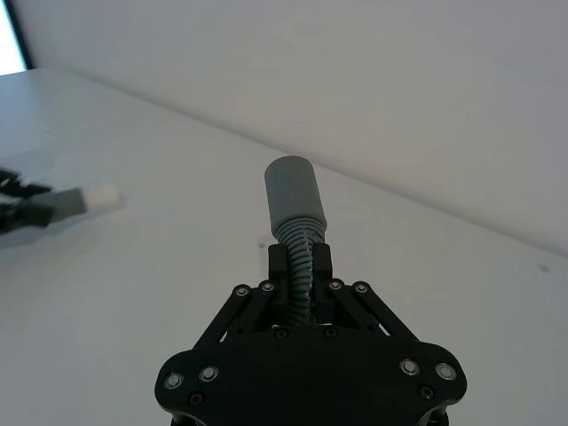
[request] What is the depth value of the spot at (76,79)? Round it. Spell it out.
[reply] Sixty-four centimetres.
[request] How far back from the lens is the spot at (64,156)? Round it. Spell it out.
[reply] Forty-three centimetres.
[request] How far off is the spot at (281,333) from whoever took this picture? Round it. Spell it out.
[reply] Twelve centimetres.
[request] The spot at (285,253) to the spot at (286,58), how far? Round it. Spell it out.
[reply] Thirty-four centimetres.
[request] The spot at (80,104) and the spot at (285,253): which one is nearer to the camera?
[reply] The spot at (285,253).
